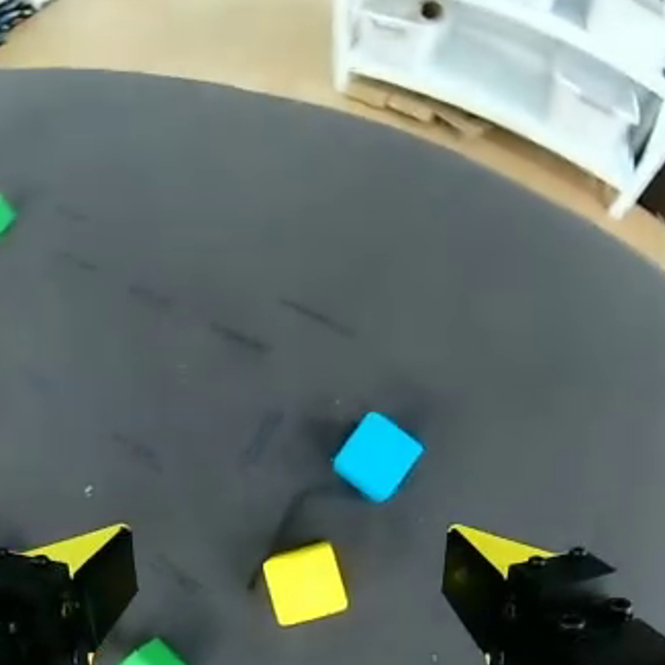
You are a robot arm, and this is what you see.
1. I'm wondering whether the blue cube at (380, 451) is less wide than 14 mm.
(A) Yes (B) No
(B)
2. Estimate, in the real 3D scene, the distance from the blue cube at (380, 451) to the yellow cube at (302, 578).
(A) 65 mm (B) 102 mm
(A)
